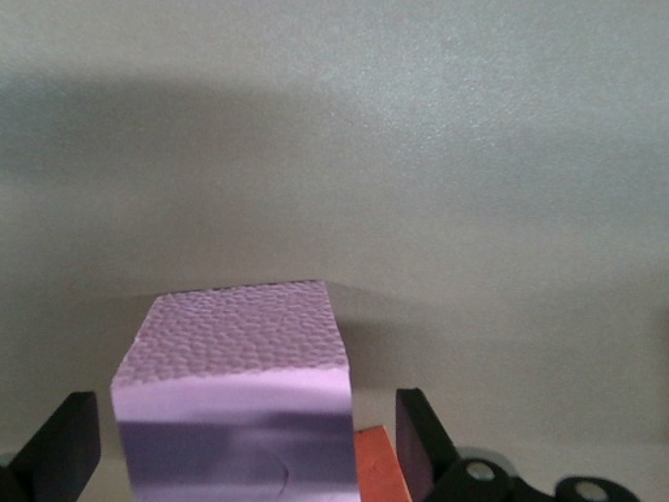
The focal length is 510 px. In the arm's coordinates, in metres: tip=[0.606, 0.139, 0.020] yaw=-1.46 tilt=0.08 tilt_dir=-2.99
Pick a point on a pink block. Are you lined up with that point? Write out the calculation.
Pink block: pixel (234, 407)
Spot straight below the gripper: (248, 396)
Offset right in the image ≈ -0.001 m
Offset up in the image ≈ 0.021 m (measured in the arm's xy plane; from this camera angle, the point appears below the landing spot)
Image right, in the arm's axes = (cos(yaw), sin(yaw)) = (cos(-1.46), sin(-1.46)) = (0.111, -0.994)
Image up, in the arm's axes = (-sin(yaw), cos(yaw)) = (0.994, 0.111)
Move = offset right * image right + offset up * image up = -0.001 * (0.111, -0.994) + 0.021 * (0.994, 0.111) = (0.021, 0.003) m
Goal = tip + move = (0.606, 0.139) + (0.021, 0.003) = (0.627, 0.142) m
Distance to move = sqrt(0.021^2 + 0.003^2) = 0.021 m
Lined up (within 0.02 m)? 0.021 >= 0.02, so no
